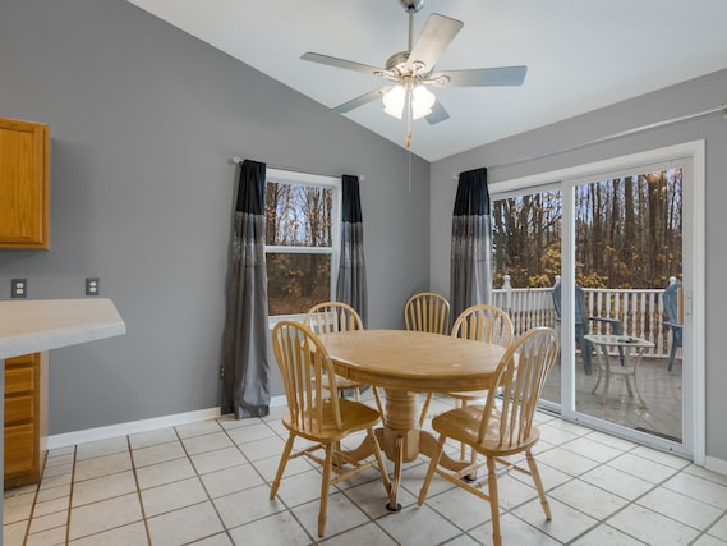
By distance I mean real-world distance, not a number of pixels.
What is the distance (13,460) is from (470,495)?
251cm

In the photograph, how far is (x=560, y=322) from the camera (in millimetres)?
3468

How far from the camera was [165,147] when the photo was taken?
3230 mm

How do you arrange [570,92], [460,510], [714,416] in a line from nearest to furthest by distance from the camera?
[460,510] < [714,416] < [570,92]

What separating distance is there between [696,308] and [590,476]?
1253 millimetres

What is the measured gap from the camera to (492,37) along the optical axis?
2.64 m

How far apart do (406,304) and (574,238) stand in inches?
64.6

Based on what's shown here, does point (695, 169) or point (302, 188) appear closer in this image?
point (695, 169)

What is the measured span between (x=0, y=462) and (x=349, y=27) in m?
2.90

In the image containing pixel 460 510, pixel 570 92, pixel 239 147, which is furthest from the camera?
pixel 239 147

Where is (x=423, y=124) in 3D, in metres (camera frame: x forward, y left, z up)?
(3.90, -0.57, 1.40)

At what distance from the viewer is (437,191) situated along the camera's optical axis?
15.0ft

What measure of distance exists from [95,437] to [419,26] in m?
3.61

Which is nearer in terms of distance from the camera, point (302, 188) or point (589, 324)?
point (589, 324)

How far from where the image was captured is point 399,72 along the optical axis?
82.8 inches

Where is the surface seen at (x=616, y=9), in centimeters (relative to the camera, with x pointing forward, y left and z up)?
(223, -138, 143)

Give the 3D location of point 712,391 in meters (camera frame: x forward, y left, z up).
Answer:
(2.53, -2.17, -0.74)

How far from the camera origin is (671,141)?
2.68 metres

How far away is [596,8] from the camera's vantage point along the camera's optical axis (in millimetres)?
2250

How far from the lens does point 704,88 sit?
2.52 metres

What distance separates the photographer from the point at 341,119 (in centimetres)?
407

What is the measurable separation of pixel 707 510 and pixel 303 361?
2.21 m

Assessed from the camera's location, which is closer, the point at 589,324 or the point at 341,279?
the point at 589,324
